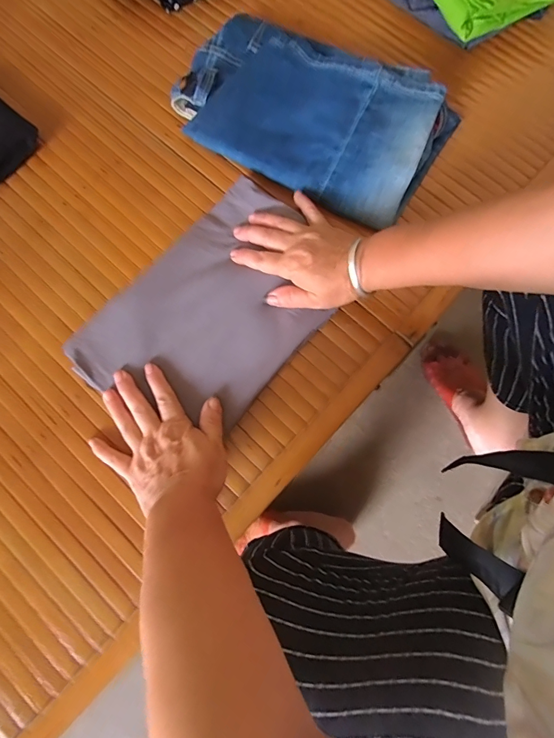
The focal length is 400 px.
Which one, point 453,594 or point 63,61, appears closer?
point 453,594

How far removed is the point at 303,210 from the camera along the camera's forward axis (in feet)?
1.428

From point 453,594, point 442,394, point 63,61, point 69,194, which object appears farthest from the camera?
point 442,394

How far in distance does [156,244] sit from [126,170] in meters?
0.107

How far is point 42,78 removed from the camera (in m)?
0.510

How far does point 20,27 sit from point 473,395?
855 millimetres

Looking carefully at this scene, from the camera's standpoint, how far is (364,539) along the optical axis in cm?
66.5

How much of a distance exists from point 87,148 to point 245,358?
33.0 cm

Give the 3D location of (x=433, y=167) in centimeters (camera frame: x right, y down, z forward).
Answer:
(19.1, -24.5, 48.5)

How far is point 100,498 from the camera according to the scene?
39.4 cm

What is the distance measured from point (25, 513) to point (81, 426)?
0.314ft

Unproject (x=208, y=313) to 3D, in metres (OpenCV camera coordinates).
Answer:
(-0.072, -0.058, 0.420)

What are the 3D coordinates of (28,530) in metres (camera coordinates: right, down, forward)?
(-0.240, 0.157, 0.386)

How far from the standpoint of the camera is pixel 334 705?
0.247 metres

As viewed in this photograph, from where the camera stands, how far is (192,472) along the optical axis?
33.7 cm

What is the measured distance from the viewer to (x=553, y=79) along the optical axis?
20.92 inches

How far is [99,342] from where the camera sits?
40.9 centimetres

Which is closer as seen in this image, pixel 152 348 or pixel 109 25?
pixel 152 348

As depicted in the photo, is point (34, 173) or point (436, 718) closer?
point (436, 718)

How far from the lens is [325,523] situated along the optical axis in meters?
0.628

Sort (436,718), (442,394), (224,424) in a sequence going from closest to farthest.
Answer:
1. (436,718)
2. (224,424)
3. (442,394)

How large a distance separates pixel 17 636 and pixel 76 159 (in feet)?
1.669

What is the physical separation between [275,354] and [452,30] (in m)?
0.487
